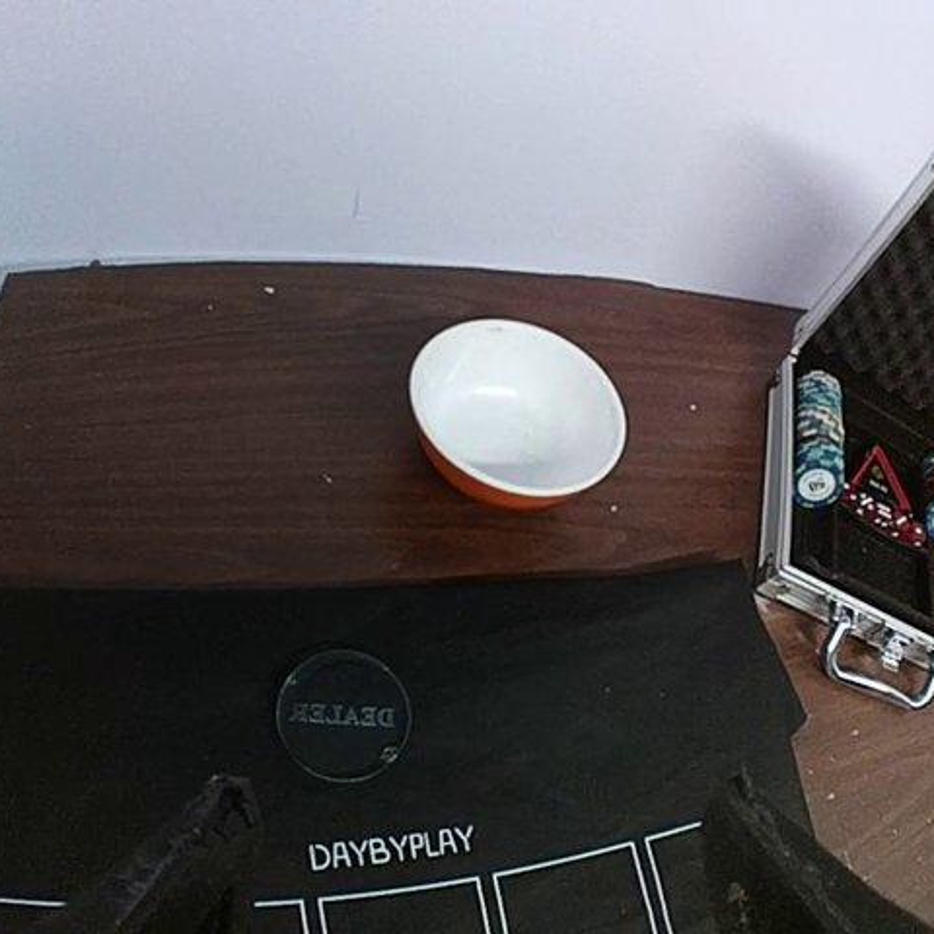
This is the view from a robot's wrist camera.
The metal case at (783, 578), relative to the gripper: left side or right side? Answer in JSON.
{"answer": "right"}
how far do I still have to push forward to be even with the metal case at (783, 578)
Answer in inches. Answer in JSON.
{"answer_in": 9.5}
